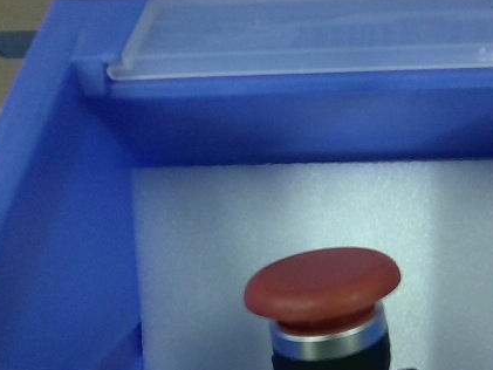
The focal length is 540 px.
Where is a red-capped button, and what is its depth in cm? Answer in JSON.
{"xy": [323, 290], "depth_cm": 13.9}
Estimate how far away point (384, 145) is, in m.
0.170
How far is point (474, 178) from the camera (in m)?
0.178
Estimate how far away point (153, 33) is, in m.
0.145
